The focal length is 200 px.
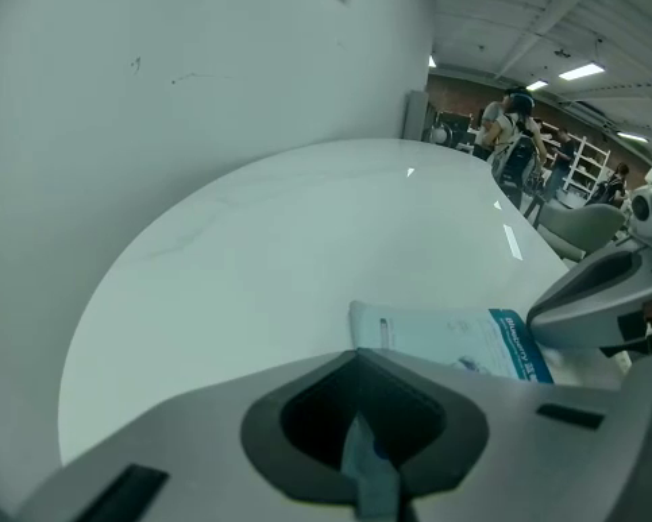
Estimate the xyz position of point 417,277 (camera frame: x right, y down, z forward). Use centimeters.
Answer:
(7.8, 1.5, 16.2)

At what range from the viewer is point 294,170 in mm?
363

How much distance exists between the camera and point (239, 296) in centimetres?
15.1

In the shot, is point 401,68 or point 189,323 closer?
point 189,323

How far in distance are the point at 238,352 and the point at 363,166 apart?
40.2cm

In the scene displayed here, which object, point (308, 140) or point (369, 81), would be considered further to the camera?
point (369, 81)

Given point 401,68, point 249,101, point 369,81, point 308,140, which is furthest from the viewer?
point 401,68

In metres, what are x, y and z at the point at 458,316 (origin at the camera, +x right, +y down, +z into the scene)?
(0.095, 0.042, 0.128)

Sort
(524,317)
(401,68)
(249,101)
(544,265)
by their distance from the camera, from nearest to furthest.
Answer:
1. (524,317)
2. (544,265)
3. (249,101)
4. (401,68)

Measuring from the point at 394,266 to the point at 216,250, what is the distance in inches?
6.67

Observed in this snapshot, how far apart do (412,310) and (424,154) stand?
612 mm

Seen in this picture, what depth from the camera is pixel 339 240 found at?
202 millimetres

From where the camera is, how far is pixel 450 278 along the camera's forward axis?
0.160 m

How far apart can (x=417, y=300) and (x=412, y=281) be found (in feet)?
0.066

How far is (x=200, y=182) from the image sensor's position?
1.100ft

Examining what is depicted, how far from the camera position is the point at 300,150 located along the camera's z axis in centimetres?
49.8

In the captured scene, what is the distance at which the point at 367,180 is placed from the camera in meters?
0.333

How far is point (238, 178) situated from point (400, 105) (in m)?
1.296

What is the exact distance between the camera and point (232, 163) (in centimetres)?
37.9

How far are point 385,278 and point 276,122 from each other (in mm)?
457

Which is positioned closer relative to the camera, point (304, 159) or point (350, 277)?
point (350, 277)

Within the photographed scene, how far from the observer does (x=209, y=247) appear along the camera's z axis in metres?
0.194

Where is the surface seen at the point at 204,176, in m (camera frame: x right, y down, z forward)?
(-0.227, -0.153, 0.337)
